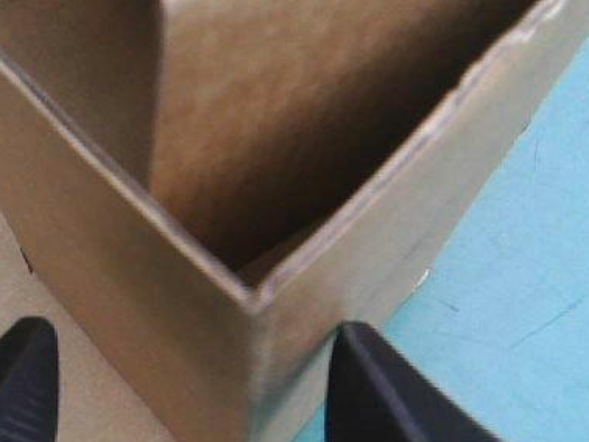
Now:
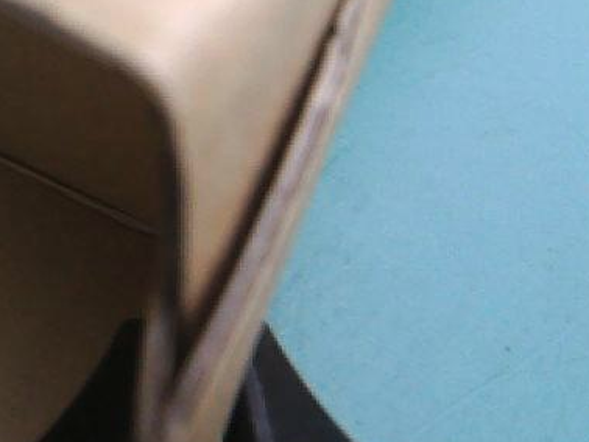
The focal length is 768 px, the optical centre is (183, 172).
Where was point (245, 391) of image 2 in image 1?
on the gripper
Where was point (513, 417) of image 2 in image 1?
[570, 74]
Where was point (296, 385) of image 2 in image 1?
on the gripper
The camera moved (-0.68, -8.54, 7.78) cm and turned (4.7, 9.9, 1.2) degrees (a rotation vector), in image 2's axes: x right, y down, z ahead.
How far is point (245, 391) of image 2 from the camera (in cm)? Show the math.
Same point in image 1: it moves with the camera, so can't triangulate
Depth ≈ 9.7 cm
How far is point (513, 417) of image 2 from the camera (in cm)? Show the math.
Same point in image 1: (570, 74)
Lens distortion: small
Corrected for the turn = (570, 74) rotated by (-4.7, -9.9, -1.2) degrees = (412, 136)
Disparity in y = 136 - 417 = -281 px
Pixels from centre = 136 - 172 = -36 px
Depth = (focal length · move down - pixels from centre · move ahead) / disparity = (768 · (-8.54) - (-36) · 7.78) / (-281) = (-6558.72 - (-280.08)) / (-281) = -6278.64 / (-281) = 22.3 cm
